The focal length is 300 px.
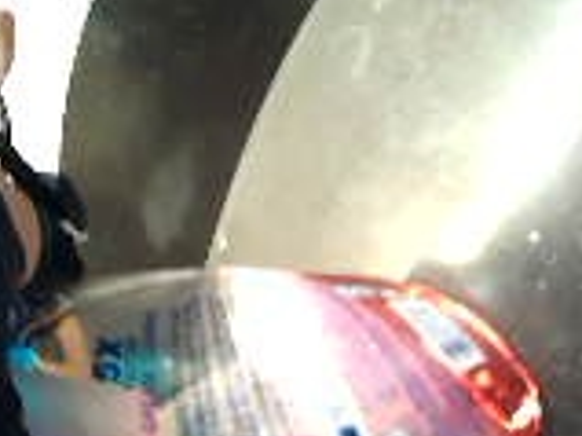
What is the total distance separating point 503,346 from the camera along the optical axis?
0.081 metres

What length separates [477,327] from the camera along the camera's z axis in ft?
0.293

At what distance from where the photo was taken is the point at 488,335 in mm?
87

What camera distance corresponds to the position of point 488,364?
0.071 meters

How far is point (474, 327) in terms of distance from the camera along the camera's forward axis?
8.9cm
